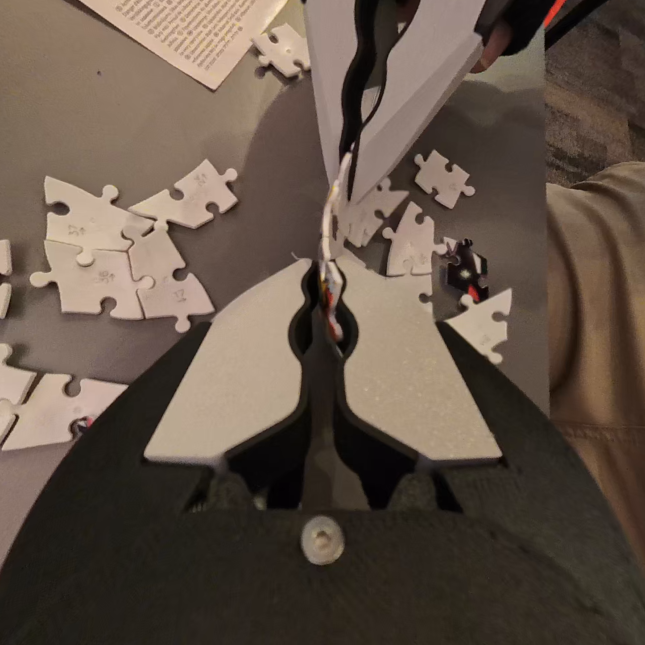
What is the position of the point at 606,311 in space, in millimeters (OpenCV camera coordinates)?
(184, -9, 233)

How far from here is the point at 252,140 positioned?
16.6cm

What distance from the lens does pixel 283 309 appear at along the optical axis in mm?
99

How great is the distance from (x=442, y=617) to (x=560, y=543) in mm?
23

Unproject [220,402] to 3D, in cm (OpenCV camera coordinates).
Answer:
(-2.1, 1.6, 7.5)

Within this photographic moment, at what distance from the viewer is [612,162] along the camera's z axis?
1409 mm

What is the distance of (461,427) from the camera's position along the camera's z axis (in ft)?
0.230

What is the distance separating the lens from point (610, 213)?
0.868 feet

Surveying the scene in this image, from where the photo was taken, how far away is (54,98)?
14.1 cm

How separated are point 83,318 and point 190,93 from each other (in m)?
0.112

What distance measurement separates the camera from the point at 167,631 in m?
0.045

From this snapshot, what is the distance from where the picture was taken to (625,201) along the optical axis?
0.270 metres

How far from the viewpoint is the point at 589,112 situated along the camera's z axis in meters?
1.415

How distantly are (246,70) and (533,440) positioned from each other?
197 millimetres

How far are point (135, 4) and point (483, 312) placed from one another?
228mm

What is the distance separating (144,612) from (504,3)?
0.147m

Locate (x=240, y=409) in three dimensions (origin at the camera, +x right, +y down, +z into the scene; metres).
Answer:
(-0.016, 0.017, 0.073)

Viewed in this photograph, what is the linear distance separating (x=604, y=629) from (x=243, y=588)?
0.042 metres
